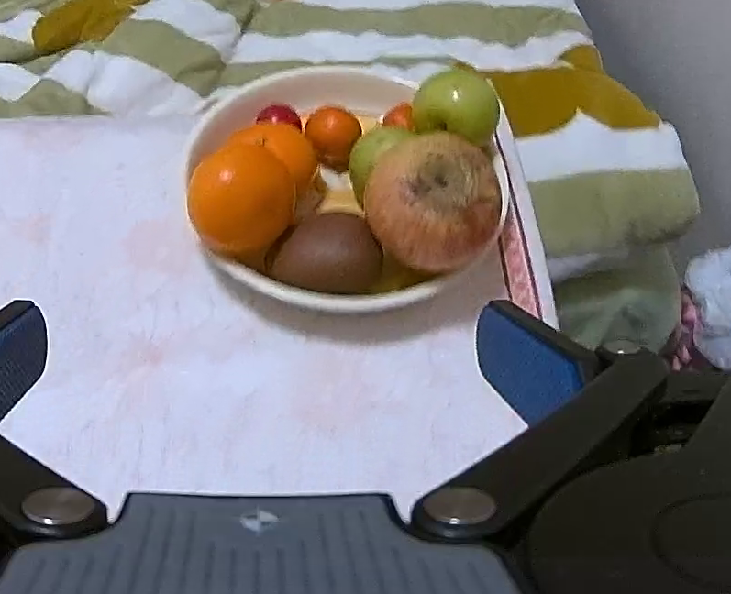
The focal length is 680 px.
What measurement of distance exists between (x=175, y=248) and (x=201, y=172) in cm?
7.2

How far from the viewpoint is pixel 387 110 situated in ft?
1.528

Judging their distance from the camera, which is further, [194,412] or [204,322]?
[204,322]

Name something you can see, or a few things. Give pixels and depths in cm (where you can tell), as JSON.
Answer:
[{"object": "cream bowl", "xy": [248, 110]}, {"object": "reddish apple", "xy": [433, 202], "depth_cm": 33.6}, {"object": "pink-and-white towel", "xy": [27, 243], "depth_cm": 39.1}, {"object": "brown kiwi", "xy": [327, 254], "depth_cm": 36.0}]

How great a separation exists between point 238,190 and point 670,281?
1.858ft

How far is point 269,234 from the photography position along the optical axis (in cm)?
35.6

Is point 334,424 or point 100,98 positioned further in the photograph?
point 100,98

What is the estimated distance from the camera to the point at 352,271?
1.183 ft

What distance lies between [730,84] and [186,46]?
0.710 m

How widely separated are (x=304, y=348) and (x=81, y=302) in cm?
13.2

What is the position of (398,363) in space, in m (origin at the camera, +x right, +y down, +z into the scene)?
(0.018, 0.037, 0.374)

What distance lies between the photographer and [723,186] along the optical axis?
0.843 meters

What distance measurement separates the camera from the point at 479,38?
84.4 cm

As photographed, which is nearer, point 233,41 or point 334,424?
point 334,424

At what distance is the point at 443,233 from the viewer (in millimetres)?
336

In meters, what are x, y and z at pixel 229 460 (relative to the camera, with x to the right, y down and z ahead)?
(-0.065, 0.084, 0.332)

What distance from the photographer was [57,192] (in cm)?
41.7

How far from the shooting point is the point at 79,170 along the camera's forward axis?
42.9cm
